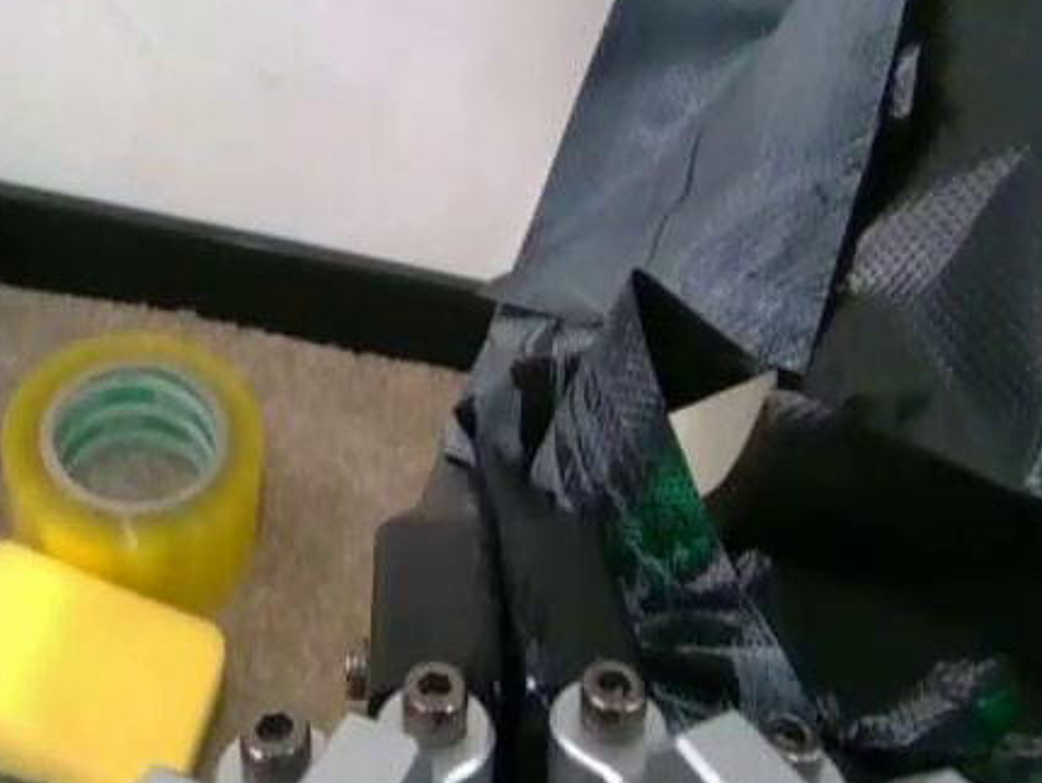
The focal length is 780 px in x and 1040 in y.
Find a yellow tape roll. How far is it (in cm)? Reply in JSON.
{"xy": [144, 391], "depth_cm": 40.6}
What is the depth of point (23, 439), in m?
0.362
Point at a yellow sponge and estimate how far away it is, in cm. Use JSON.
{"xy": [56, 679], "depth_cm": 31.3}
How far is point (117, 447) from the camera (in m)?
0.406
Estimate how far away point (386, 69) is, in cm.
42.9
